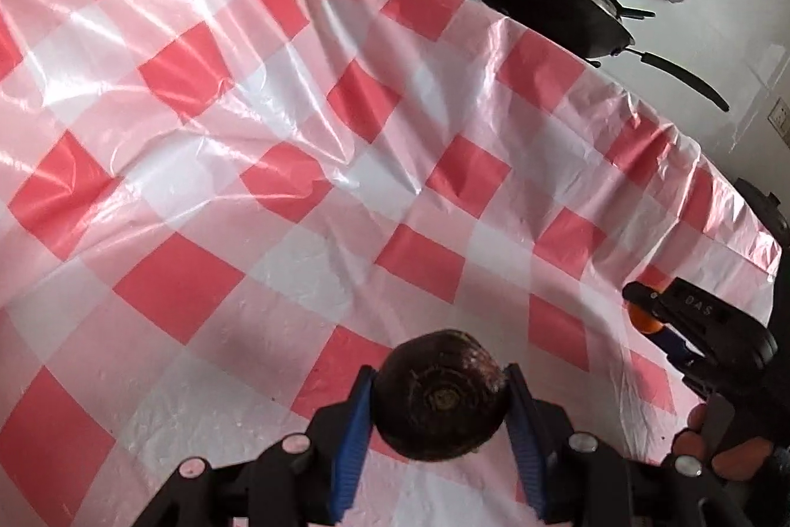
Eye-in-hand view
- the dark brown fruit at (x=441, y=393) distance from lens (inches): 4
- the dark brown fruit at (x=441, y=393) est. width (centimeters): 4
